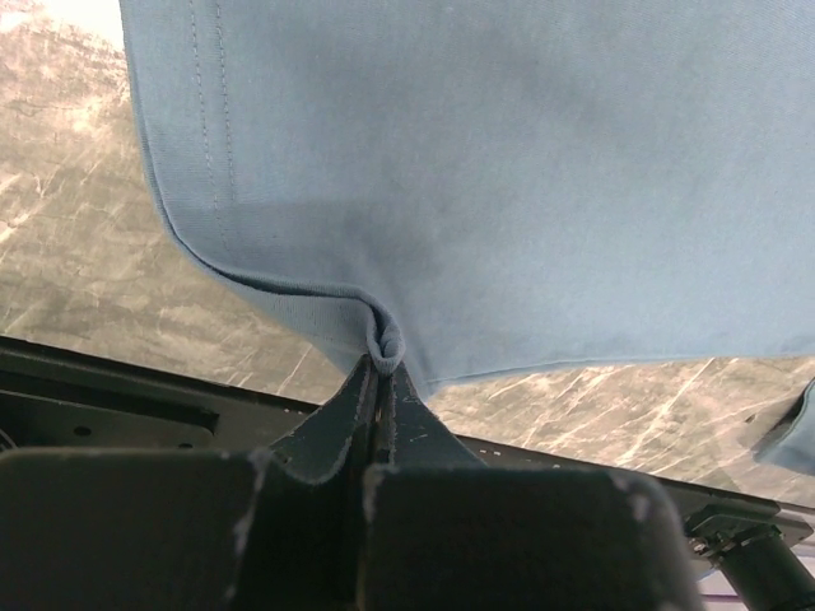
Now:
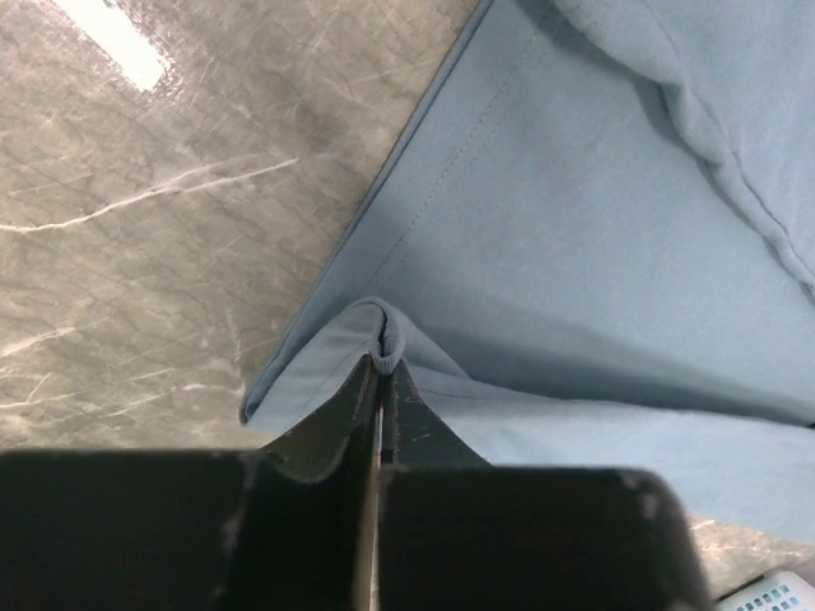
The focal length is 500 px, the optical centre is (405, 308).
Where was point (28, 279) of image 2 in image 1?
out of view
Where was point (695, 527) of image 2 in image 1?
on the gripper
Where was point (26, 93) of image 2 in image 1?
out of view
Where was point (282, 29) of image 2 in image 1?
out of view
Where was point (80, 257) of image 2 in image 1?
out of view
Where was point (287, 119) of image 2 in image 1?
out of view
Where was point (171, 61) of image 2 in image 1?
out of view
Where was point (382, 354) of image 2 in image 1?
on the gripper
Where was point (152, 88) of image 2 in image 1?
out of view
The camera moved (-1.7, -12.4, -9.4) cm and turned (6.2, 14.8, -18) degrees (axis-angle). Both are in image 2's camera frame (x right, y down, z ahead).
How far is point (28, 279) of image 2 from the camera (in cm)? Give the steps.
Same point in image 1: out of view, so can't triangulate
Depth ≈ 15.8 cm
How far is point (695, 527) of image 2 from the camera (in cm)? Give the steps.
Same point in image 1: it moves with the camera, so can't triangulate
Depth ≈ 3.1 cm
